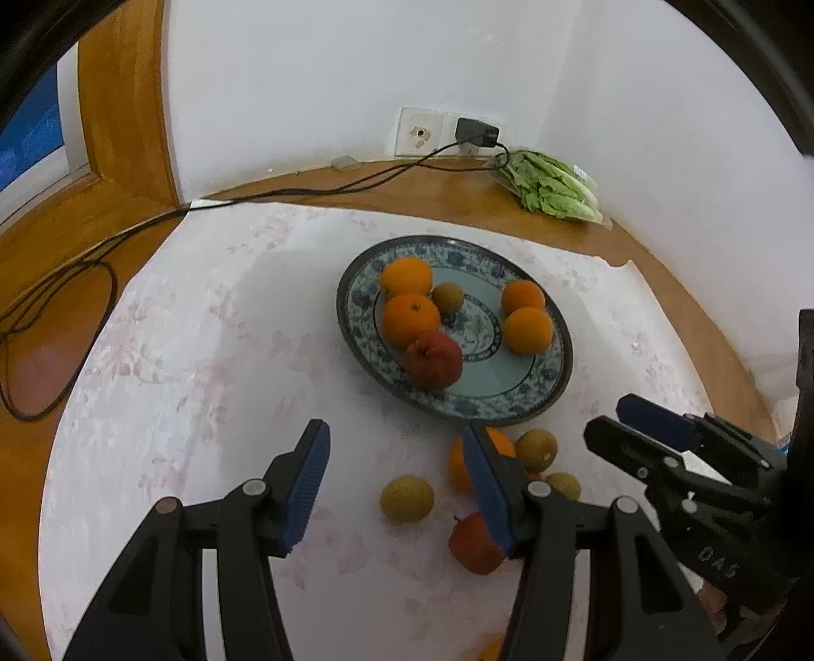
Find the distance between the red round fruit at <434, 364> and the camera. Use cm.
16.3 cm, roughly.

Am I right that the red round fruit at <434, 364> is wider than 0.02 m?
Yes

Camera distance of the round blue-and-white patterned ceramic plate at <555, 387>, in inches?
Depth: 7.4 in.

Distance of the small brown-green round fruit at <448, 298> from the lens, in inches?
8.4 in, roughly.

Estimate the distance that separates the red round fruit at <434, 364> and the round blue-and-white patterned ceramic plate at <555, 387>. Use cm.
About 9.1 cm apart.

